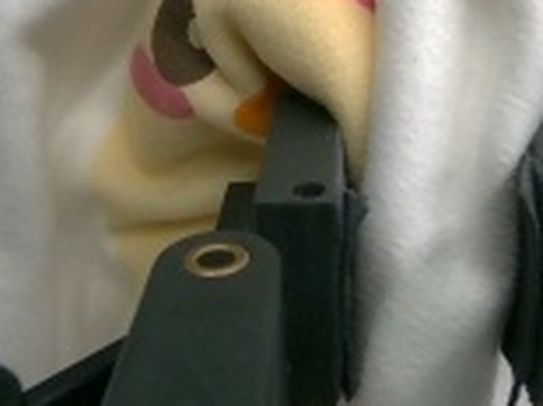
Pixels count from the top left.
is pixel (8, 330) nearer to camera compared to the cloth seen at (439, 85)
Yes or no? No
